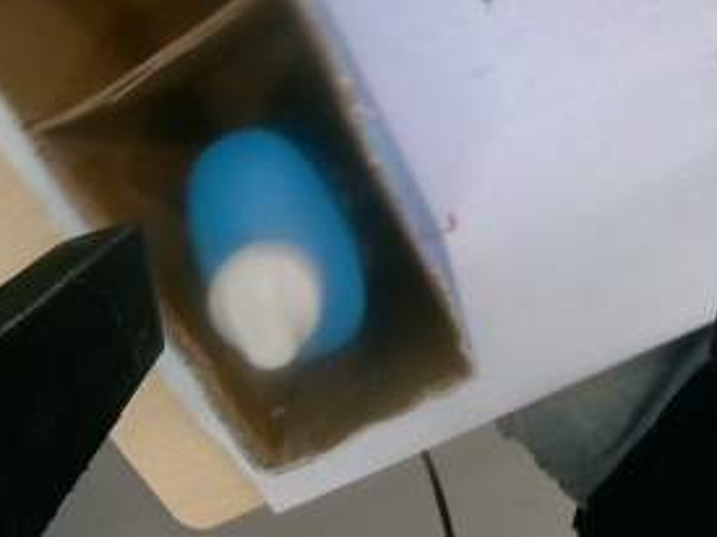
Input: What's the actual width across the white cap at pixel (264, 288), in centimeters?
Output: 3.1 cm.
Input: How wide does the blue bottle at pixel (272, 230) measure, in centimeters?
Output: 5.4 cm.
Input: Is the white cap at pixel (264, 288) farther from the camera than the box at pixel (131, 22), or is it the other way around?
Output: The box.
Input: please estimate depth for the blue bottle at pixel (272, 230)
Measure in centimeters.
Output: 18.1 cm.
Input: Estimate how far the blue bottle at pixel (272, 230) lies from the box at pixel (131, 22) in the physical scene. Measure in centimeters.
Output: 19.1 cm.
